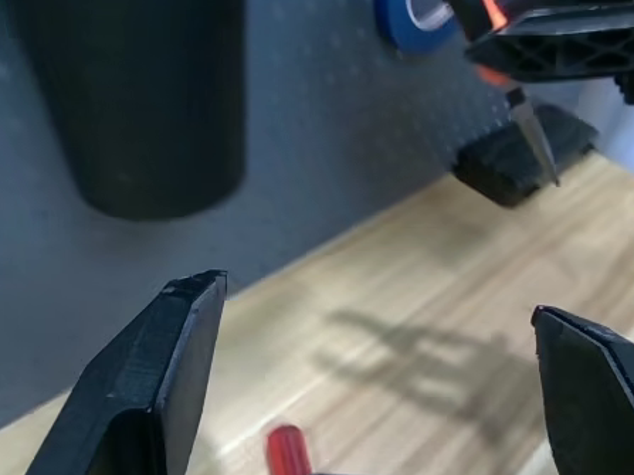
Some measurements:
Question: Between the surface at 560,413 and the surface at 19,271, what's the distance in centimetres?
Answer: That's roughly 26.2 cm.

Question: Checking: how far is the surface at 396,280 from my camera right now in centimetres?
Answer: Roughly 46.5 cm from the viewpoint.

Question: Say the depth of the surface at 19,271. I need it in centimetres.
Answer: 27.9 cm or so.

Question: depth of the surface at 580,241
I need it in centimetres.
Answer: Roughly 50.9 cm.

Question: Depth to the surface at 610,363, please. I need it in centimetres.
Answer: Roughly 9.1 cm.

Question: Tell me how far into the scene the surface at 193,353 sits, measured from the camera. I need it in centimetres.
Answer: Around 9.6 cm.

Question: I'd like to know the distance between the surface at 580,241 and the surface at 193,353. I need it in centimetres.
Answer: About 49.3 cm apart.

Question: Estimate how far from the lens the surface at 560,413 is. I need it in centimetres.
Answer: 10.4 cm from the camera.

